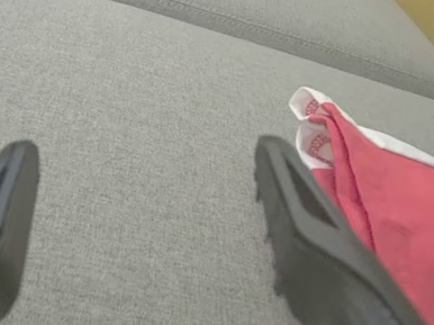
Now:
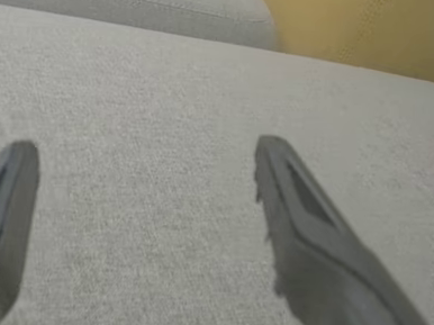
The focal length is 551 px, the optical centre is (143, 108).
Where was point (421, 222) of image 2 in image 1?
out of view
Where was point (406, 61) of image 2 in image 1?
out of view
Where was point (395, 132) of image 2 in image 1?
out of view
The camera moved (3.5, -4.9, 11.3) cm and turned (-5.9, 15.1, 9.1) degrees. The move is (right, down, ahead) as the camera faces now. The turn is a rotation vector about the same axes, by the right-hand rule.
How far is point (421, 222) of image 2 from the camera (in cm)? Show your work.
Same point in image 1: out of view, so can't triangulate
Depth ≈ 30.1 cm
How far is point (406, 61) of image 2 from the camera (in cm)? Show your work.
Same point in image 1: out of view, so can't triangulate
Depth ≈ 66.9 cm
